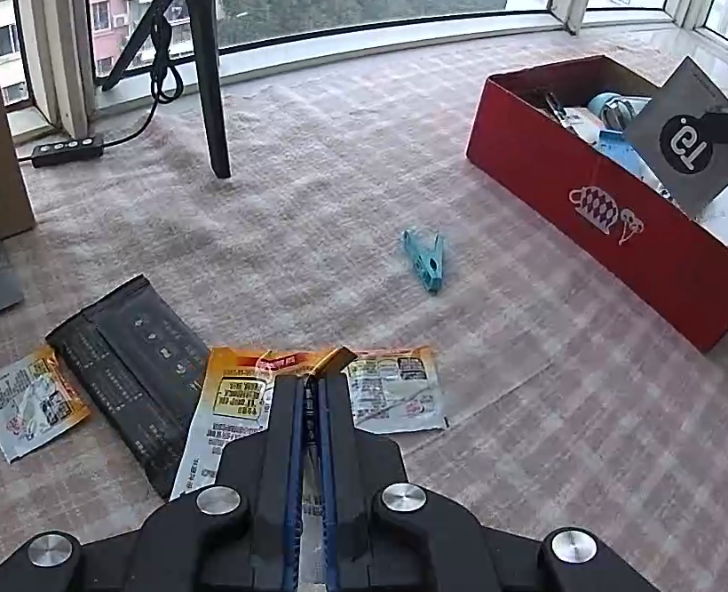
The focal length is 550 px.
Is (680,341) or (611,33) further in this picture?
(611,33)

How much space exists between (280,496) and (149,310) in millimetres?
273

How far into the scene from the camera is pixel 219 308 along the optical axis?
0.351 meters

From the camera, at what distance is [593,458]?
31.5 cm

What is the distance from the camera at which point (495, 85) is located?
1.479 feet

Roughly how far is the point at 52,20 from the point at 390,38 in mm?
454

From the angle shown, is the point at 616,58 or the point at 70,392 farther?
the point at 616,58

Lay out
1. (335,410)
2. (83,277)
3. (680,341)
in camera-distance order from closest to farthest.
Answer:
(335,410) < (83,277) < (680,341)

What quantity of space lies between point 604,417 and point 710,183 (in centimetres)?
16.6

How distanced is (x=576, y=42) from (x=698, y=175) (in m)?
0.733

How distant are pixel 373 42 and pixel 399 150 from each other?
246 mm

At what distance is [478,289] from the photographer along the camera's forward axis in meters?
0.401

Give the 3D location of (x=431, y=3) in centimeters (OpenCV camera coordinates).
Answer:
(11.0, -43.4, 73.1)

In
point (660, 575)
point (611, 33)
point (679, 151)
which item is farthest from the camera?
point (611, 33)

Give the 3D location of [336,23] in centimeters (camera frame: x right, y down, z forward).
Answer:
(-3.2, -35.5, 65.1)

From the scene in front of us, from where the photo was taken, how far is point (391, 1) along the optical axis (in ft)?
2.243

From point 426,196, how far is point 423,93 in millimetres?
205

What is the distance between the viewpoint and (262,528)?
77 millimetres

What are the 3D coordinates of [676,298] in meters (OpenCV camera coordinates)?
(0.256, 0.007, 0.394)

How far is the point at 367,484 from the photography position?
0.088 m

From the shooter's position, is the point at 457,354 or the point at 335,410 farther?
the point at 457,354

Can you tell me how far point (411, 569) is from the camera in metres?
0.073

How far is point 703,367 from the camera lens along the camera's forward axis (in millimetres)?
381
